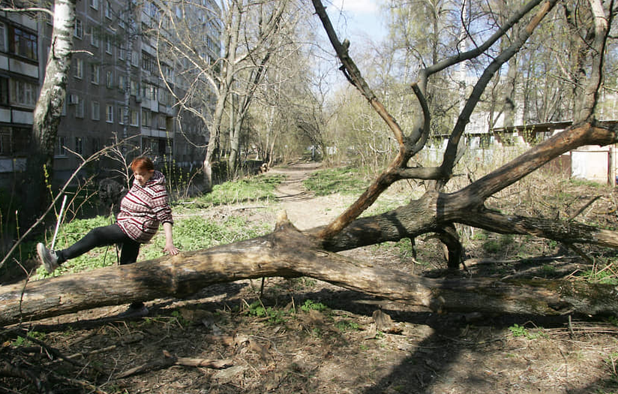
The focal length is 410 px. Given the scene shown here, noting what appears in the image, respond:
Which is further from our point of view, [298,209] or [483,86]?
[298,209]

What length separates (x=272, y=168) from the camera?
35.8 m

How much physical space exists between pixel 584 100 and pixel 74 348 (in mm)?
5607

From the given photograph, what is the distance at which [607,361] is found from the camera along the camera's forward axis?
10.6 ft

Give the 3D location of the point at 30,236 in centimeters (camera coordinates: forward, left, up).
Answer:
(780, 526, -74)

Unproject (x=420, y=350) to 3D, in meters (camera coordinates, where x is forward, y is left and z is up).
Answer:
(3.63, -0.99, -1.35)

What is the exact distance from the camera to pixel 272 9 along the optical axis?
578 inches

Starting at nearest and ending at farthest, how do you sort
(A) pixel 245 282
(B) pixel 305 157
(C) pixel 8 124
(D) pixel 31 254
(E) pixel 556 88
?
(A) pixel 245 282
(D) pixel 31 254
(C) pixel 8 124
(E) pixel 556 88
(B) pixel 305 157

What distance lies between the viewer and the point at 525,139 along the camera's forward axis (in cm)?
1134

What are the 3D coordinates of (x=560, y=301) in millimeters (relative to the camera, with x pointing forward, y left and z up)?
(3687, -2270, -940)

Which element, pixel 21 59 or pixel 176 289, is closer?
pixel 176 289

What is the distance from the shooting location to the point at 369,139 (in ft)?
57.2

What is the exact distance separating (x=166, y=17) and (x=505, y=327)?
14280 mm

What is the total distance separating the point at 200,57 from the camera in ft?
45.8

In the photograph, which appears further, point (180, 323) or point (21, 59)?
point (21, 59)

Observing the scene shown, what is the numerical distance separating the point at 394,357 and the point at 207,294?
230cm

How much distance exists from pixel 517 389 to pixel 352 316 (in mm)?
1659

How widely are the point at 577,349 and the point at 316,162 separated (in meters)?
43.1

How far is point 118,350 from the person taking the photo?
3388 mm

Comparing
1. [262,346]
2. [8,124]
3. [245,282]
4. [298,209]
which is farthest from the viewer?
[8,124]

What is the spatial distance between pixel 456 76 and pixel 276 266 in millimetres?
15990

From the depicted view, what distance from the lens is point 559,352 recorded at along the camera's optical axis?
3.42m

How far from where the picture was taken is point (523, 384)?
302 centimetres
